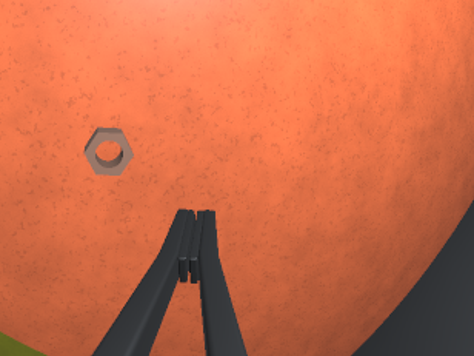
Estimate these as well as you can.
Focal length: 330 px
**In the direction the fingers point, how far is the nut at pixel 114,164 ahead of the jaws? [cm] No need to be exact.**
About 16 cm.

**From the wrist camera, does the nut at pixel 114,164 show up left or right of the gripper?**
Left.

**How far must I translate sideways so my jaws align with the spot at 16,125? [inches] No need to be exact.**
7 in left, roughly.

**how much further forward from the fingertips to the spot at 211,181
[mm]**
211 mm more.

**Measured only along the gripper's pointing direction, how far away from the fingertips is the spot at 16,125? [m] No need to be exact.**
Estimated 0.14 m.

